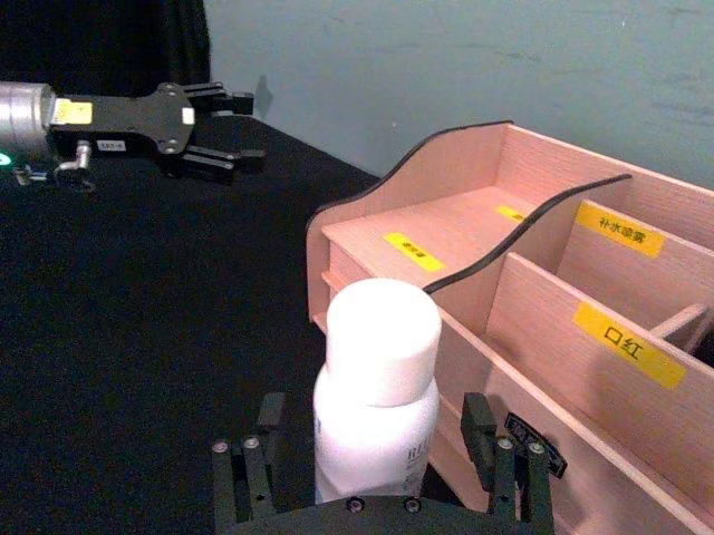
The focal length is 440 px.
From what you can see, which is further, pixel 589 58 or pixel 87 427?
pixel 589 58

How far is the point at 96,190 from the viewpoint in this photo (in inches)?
21.21

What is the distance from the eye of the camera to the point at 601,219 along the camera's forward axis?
0.26 m

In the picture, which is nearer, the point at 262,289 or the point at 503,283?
the point at 503,283

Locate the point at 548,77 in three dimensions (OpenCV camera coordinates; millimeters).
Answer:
(174, -171, 391)

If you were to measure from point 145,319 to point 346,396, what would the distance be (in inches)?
10.31

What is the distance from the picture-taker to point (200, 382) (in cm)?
29.3

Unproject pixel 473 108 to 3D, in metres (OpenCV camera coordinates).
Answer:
(0.126, -0.169, 0.464)

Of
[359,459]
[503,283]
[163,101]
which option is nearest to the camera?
[359,459]

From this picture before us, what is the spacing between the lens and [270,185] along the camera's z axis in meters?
0.58

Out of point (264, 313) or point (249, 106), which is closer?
point (264, 313)

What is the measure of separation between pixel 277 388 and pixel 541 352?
0.547ft

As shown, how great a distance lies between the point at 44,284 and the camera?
14.67 inches

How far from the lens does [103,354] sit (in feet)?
1.01

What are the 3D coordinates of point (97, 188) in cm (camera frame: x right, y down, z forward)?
(-31.9, -9.8, 54.2)

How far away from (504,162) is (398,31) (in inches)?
9.55

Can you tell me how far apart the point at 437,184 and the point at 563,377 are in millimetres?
177

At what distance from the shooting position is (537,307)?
237mm

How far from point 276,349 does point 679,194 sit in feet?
0.92

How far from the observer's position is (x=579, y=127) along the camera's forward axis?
385 mm

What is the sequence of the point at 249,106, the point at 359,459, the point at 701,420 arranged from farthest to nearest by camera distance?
the point at 249,106 → the point at 701,420 → the point at 359,459

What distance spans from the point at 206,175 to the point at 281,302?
118 mm

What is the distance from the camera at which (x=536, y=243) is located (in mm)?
259
